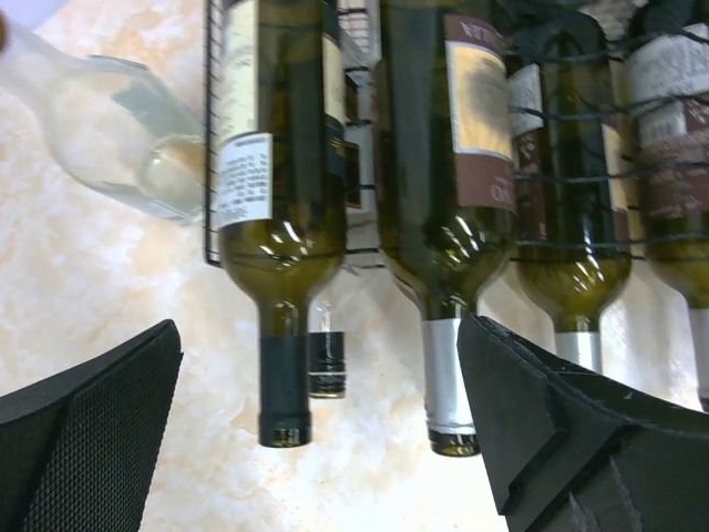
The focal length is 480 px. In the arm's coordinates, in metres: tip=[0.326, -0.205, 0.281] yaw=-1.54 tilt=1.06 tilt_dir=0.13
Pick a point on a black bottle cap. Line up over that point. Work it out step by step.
Black bottle cap: at (283, 418)
Spot straight below the gripper: (379, 344)
Offset right in the picture ≈ -0.040 m
Offset up in the picture ≈ -0.041 m
Picture right, in the arm's axes = (cos(yaw), sin(yaw)) = (cos(-1.54), sin(-1.54)) = (0.031, -1.000)
Picture up, in the arm's axes = (-sin(yaw), cos(yaw)) = (1.000, 0.031)
Move = offset right * picture right + offset up * picture up = -0.040 * (0.031, -1.000) + (-0.041) * (1.000, 0.031) = (-0.042, 0.039) m
Target = tip + move = (0.326, -0.205) + (-0.042, 0.039) = (0.284, -0.166) m
Length of the move = sqrt((-0.042)^2 + 0.039^2) = 0.057 m
Already lined up (within 0.02 m)? 0.057 >= 0.02, so no
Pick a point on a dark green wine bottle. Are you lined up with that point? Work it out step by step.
Dark green wine bottle: at (445, 193)
Spot straight below the gripper: (379, 344)
Offset right in the picture ≈ 0.046 m
Offset up in the picture ≈ 0.071 m
Picture right, in the arm's axes = (cos(yaw), sin(yaw)) = (cos(-1.54), sin(-1.54)) = (0.031, -1.000)
Picture up, in the arm's axes = (-sin(yaw), cos(yaw)) = (1.000, 0.031)
Move = offset right * picture right + offset up * picture up = 0.046 * (0.031, -1.000) + 0.071 * (1.000, 0.031) = (0.072, -0.044) m
Target = tip + move = (0.326, -0.205) + (0.072, -0.044) = (0.398, -0.249) m
Length of the move = sqrt(0.072^2 + (-0.044)^2) = 0.084 m
Lined up (within 0.02 m)? 0.084 >= 0.02, so no
